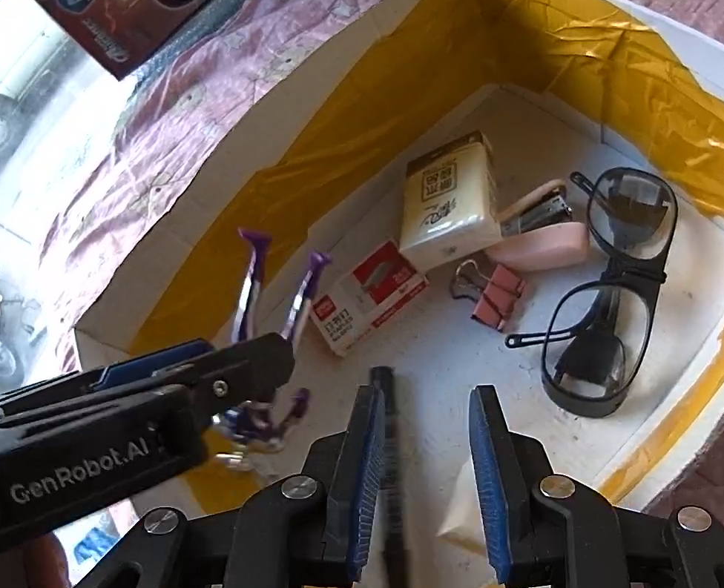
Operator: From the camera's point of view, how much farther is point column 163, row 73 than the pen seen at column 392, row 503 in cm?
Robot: 24.2
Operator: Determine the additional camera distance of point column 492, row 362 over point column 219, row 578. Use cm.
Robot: 17.2
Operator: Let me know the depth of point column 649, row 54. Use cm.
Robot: 16.1
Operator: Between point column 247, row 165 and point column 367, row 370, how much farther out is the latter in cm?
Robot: 4.0
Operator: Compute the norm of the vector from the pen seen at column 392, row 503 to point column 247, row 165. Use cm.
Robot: 19.6
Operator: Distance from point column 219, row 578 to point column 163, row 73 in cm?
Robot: 56.3
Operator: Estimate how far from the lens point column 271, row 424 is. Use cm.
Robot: 16.8
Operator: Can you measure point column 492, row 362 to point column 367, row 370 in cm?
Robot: 7.3
